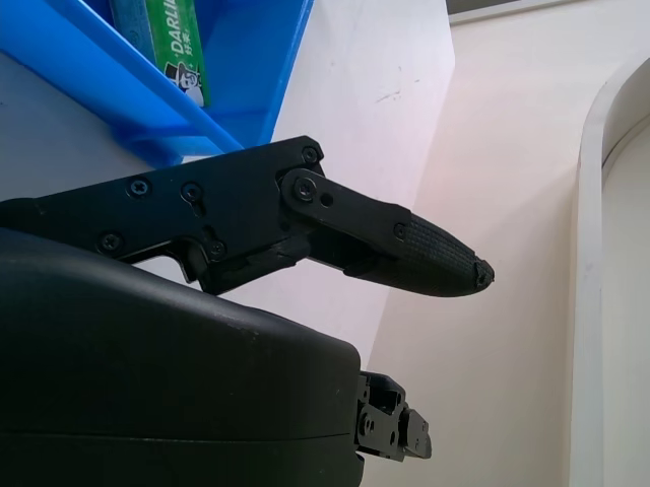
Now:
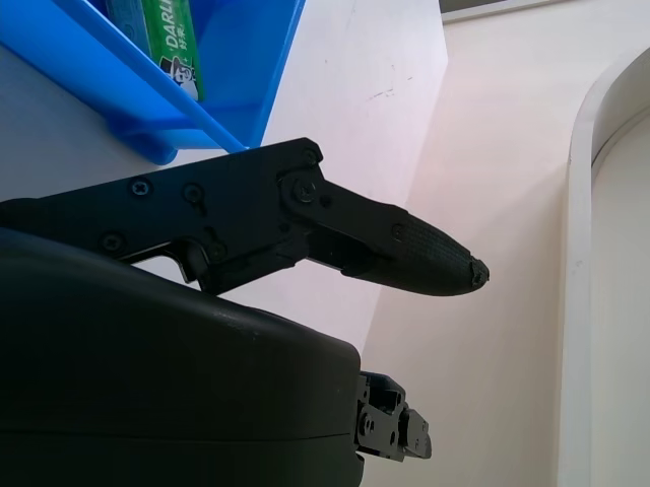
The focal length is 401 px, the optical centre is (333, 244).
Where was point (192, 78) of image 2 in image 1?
[198, 84]
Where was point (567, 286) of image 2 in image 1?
[577, 292]
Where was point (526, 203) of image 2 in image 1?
[535, 206]
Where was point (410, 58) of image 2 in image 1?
[418, 60]
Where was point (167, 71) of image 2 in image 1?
[171, 77]
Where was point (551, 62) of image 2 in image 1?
[560, 63]
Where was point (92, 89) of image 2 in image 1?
[97, 96]
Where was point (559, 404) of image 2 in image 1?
[569, 412]
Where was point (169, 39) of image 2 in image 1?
[174, 44]
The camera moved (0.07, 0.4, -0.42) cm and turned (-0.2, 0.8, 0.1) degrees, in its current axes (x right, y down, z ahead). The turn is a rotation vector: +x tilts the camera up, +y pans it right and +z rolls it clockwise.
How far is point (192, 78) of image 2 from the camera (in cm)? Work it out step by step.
In image 1: (198, 84)
Lens distortion: small
With the camera's turn undone = (198, 84) rotated by (0.2, -0.8, -0.1) degrees = (191, 82)
Disparity in y = 82 − 78 = 4 px, too small to triangulate
Estimated depth ≈ 22.5 cm
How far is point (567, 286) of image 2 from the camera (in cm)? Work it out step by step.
In image 1: (577, 292)
Lens distortion: small
With the camera's turn undone = (577, 292) rotated by (0.2, -0.8, -0.1) degrees = (569, 290)
Disparity in y = 290 − 286 = 4 px, too small to triangulate
Estimated depth ≈ 51.7 cm
